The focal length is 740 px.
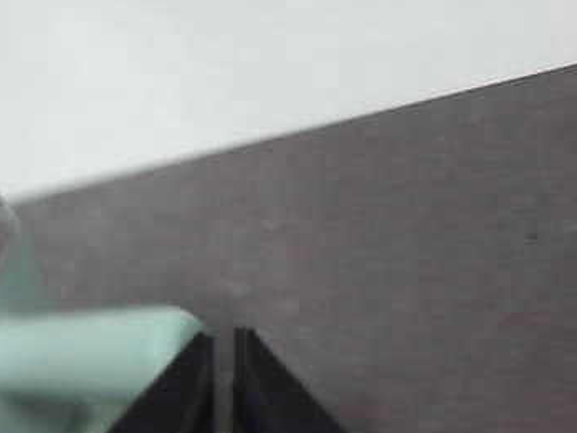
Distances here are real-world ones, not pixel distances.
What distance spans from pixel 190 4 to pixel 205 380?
651 mm

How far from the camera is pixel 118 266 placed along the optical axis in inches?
22.83

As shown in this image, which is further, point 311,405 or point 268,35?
point 268,35

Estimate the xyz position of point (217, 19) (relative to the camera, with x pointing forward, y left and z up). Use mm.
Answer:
(712, 69, 192)

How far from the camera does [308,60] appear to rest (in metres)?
0.722

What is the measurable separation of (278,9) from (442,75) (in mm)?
167

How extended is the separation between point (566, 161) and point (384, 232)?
138 millimetres

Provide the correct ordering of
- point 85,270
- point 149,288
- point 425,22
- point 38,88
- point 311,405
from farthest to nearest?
1. point 38,88
2. point 425,22
3. point 85,270
4. point 149,288
5. point 311,405

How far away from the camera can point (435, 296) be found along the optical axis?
1.422 ft

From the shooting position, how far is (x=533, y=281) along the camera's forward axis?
42.3 cm

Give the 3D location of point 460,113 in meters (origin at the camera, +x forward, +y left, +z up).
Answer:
(0.674, -0.152, 0.092)

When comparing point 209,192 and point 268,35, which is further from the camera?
point 268,35

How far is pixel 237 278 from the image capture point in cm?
51.3

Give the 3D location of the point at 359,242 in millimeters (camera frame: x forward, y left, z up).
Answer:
(513, -48, -17)

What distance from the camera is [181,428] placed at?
8.9 cm

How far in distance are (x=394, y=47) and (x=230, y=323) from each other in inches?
14.18

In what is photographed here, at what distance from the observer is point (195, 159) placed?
2.503 ft

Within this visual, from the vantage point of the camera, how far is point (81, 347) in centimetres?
24.9

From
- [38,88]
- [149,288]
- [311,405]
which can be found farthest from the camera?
[38,88]

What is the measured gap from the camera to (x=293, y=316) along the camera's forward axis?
1.482ft

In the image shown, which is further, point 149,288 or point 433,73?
point 433,73

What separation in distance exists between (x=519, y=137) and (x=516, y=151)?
0.083 ft

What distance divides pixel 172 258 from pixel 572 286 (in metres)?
0.284
